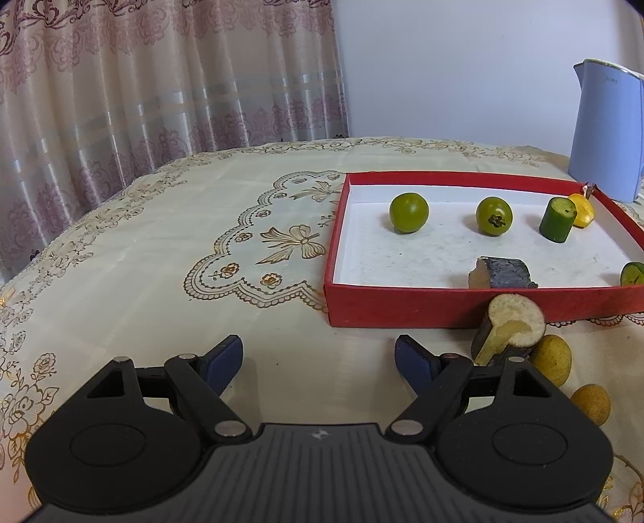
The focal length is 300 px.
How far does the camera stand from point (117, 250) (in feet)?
1.00

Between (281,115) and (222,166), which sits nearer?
(222,166)

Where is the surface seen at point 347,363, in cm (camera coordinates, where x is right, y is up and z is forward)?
(1.5, -5.3, 15.8)

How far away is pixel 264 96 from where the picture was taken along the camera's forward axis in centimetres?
93.1

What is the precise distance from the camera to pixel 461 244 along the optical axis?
0.23 metres

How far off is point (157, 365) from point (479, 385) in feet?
0.59

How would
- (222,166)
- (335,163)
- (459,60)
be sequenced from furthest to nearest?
(459,60) > (222,166) > (335,163)

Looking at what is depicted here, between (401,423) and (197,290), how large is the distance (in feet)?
0.67

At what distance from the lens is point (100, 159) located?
605mm

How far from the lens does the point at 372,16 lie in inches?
35.50

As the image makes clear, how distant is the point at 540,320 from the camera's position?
123 mm

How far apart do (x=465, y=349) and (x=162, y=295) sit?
0.23 metres

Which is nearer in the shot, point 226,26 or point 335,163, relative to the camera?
point 335,163

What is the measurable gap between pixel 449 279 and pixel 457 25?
118.9 centimetres

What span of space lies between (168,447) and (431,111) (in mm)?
1302

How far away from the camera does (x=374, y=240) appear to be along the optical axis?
254mm

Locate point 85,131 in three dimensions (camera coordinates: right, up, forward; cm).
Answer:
(-60.4, 35.0, 54.1)

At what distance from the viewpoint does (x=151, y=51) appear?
1.964 feet

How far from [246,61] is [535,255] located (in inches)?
39.59

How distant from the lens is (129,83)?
60.8cm

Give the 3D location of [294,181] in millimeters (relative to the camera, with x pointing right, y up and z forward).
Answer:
(-36, 119, 406)

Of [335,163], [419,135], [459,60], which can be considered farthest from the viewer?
[419,135]

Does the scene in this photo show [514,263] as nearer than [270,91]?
Yes
